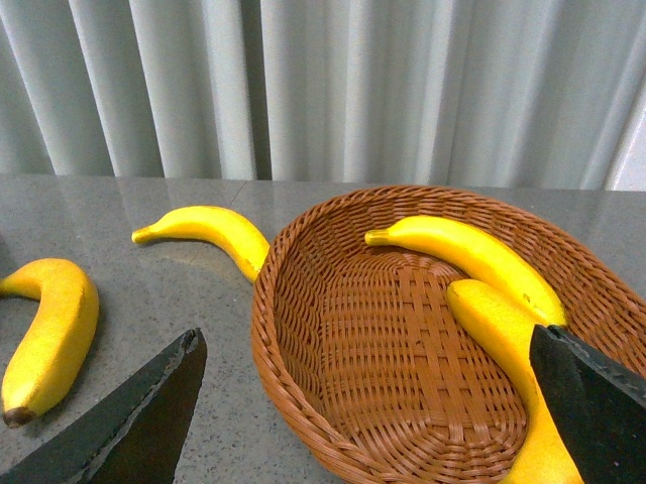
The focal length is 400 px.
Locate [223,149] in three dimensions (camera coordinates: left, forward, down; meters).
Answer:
(0.161, 0.645, -0.156)

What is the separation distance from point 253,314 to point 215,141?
1.548ft

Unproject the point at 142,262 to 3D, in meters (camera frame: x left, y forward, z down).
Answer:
(0.192, 0.426, 0.017)

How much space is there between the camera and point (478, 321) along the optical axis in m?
0.299

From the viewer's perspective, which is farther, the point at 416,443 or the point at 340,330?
the point at 340,330

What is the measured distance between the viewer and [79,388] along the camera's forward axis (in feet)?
0.920

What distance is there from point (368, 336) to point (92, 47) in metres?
0.550

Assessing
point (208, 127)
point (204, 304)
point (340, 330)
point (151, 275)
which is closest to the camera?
point (340, 330)

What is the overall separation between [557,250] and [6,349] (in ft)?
1.502

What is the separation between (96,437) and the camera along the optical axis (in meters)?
0.064

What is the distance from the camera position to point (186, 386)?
87mm

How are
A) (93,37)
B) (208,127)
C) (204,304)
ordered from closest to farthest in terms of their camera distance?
(204,304) < (93,37) < (208,127)

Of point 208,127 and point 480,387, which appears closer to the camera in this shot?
point 480,387

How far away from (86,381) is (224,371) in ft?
0.322

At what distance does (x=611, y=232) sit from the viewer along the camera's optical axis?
1.626 ft

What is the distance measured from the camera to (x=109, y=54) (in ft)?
1.860

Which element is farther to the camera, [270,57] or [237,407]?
[270,57]

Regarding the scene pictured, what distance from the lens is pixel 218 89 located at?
590mm

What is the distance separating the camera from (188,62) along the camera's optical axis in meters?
0.591

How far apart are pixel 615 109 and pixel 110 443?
0.731 meters

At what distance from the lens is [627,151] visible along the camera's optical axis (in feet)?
1.962

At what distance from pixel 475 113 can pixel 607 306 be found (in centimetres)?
41.4

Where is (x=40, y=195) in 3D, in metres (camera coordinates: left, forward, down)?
(0.419, 0.589, -0.077)
